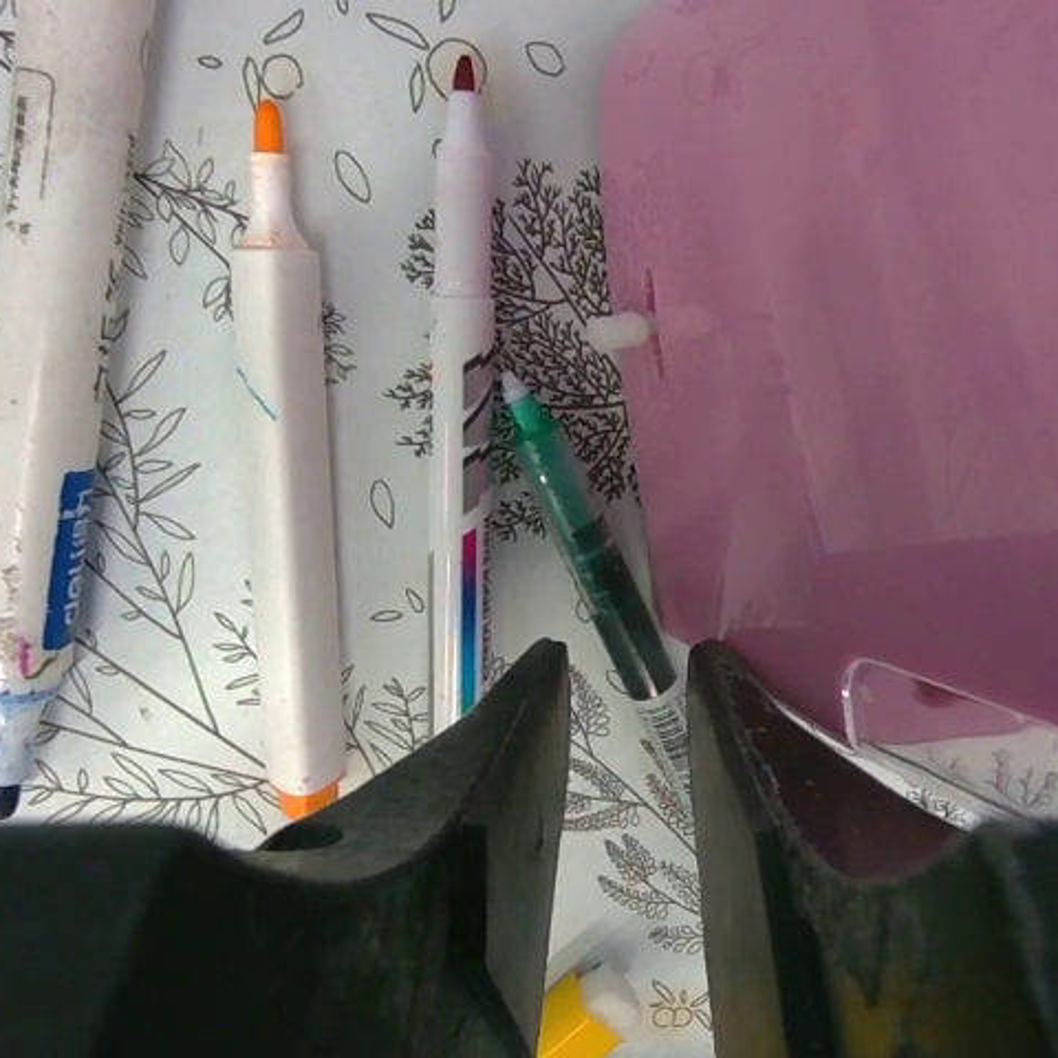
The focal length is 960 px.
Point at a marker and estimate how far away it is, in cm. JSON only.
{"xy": [274, 258], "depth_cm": 13.7}
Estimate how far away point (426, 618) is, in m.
0.166
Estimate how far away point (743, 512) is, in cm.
12.9
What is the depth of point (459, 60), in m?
0.140
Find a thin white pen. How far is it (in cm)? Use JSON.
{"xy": [461, 177], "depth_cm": 14.2}
